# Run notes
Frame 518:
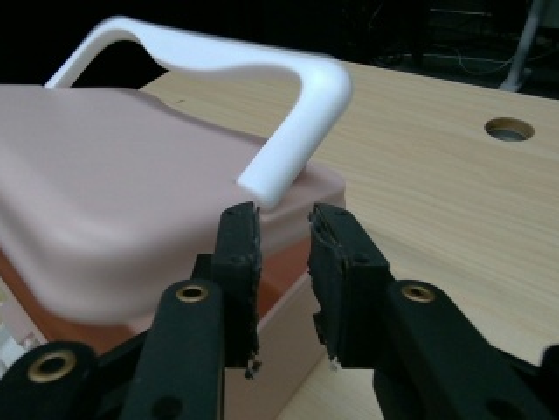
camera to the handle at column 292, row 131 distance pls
167 millimeters
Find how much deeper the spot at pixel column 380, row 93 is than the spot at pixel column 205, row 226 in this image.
411 millimeters
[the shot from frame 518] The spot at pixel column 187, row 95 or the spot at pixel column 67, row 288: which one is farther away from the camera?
the spot at pixel column 187, row 95
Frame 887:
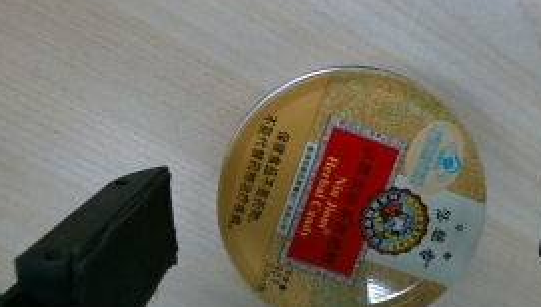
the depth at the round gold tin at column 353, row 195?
110 millimeters
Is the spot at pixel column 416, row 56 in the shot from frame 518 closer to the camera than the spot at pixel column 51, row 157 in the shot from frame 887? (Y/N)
N
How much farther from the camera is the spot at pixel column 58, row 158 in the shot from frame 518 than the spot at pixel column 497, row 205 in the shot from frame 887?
40 millimeters
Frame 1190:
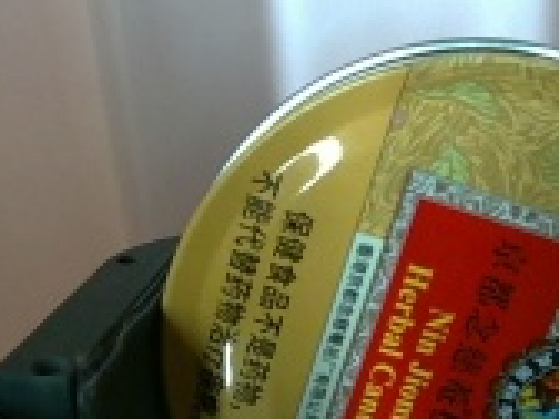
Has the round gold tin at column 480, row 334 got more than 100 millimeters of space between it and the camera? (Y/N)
N
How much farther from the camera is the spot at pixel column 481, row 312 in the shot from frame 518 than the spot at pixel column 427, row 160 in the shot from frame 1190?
242 millimeters
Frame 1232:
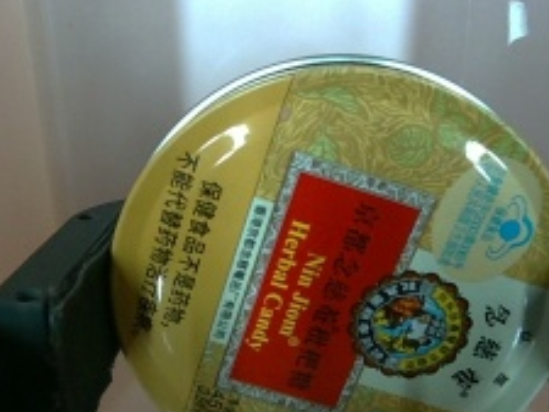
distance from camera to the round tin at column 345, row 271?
69 millimeters
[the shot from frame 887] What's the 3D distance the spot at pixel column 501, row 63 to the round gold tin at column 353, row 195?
64 millimeters
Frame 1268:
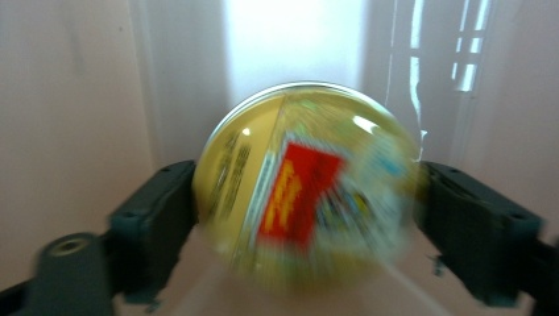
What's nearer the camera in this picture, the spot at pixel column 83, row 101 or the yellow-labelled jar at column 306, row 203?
the yellow-labelled jar at column 306, row 203
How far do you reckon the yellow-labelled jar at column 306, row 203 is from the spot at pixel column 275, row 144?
16 millimeters
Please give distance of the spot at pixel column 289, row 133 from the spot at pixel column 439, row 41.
93 millimeters
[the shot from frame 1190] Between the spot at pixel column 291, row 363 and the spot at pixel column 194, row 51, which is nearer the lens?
the spot at pixel column 291, row 363
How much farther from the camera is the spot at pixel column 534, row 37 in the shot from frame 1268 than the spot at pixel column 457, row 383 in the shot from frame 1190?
47 millimeters
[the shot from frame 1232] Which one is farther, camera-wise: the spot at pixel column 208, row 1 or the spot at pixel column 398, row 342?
the spot at pixel column 208, row 1
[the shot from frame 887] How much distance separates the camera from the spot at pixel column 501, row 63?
126 millimeters
